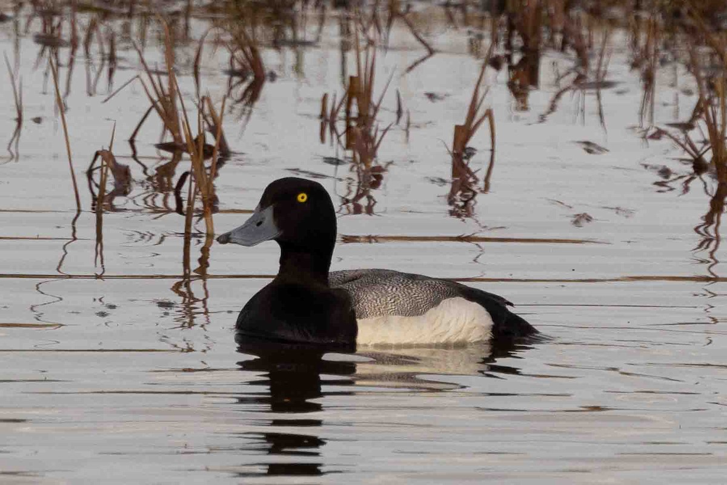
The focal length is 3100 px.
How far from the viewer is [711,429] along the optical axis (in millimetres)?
11805

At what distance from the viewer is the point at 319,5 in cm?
3878

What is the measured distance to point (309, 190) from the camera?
50.7 ft

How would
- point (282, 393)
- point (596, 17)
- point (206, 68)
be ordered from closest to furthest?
point (282, 393) → point (206, 68) → point (596, 17)

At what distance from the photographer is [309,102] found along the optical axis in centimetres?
2753

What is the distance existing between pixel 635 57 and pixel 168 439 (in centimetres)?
2082

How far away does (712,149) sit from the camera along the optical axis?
71.8ft

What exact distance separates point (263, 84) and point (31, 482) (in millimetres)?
19105

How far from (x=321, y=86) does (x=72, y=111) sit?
3.68 metres

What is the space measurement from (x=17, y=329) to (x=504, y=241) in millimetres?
5021

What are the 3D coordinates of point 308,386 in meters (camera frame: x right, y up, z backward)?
(-0.23, -0.61, -13.11)

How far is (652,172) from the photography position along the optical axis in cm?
2333

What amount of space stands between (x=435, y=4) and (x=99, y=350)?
2680cm

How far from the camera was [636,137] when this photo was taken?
2575 centimetres

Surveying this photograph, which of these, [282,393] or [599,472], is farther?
[282,393]

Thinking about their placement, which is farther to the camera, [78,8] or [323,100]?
[78,8]

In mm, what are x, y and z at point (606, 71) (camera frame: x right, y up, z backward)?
(2333, 1646, -29812)

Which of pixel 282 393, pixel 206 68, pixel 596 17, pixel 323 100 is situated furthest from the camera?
pixel 596 17

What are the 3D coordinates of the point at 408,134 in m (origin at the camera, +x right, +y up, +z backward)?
(0.37, 0.88, -25.36)

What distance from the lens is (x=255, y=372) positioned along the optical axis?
1349 cm

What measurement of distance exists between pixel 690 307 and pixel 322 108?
9.83 m

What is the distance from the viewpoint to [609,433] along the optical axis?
11.7m

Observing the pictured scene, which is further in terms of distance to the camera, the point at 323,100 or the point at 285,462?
the point at 323,100
